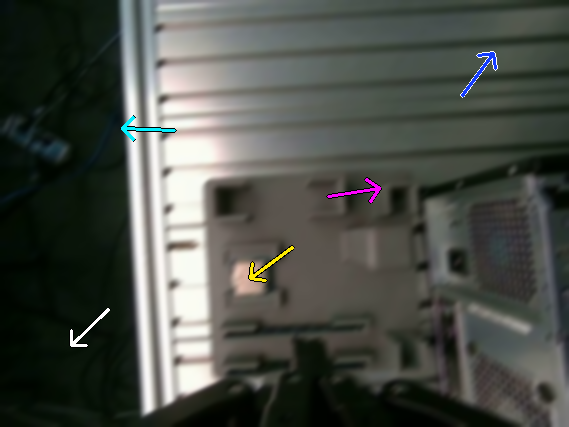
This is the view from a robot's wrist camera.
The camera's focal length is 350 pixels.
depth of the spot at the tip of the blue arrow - 38.3 centimetres
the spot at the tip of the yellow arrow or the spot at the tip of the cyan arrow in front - the spot at the tip of the yellow arrow
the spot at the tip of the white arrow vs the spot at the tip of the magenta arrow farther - the spot at the tip of the white arrow
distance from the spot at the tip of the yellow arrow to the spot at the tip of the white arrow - 113.7 centimetres
